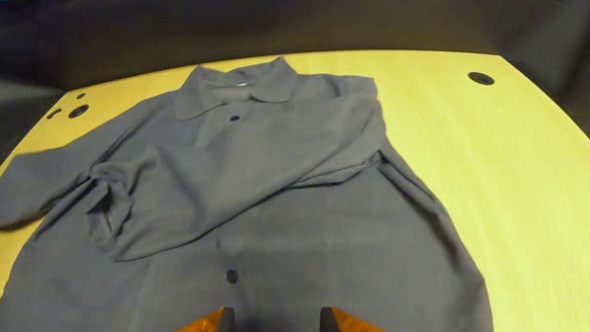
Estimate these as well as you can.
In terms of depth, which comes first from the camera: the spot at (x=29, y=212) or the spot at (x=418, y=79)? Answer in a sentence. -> The spot at (x=29, y=212) is closer.
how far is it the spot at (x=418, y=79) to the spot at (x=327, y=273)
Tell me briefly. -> About 44.2 cm.
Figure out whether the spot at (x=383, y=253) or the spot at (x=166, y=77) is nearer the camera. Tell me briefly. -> The spot at (x=383, y=253), by the look of it.
